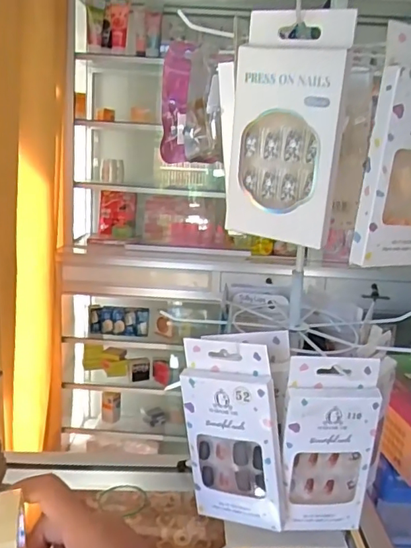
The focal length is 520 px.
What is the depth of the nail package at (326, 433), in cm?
38.8
